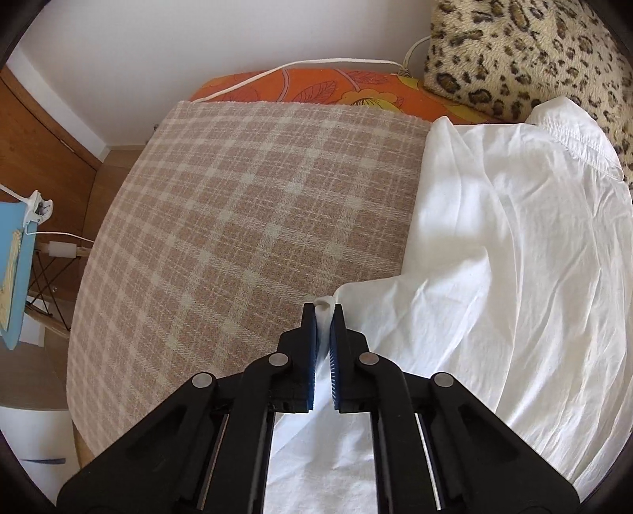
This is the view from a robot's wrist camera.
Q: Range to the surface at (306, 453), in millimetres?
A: 114 millimetres
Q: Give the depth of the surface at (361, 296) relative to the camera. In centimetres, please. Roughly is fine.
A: 13 centimetres
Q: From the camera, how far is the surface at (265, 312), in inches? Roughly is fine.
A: 6 inches
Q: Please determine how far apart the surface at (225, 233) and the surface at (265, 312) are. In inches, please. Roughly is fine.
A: 3 inches
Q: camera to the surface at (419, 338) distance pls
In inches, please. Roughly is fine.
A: 5 inches
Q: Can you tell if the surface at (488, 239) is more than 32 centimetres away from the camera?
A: no
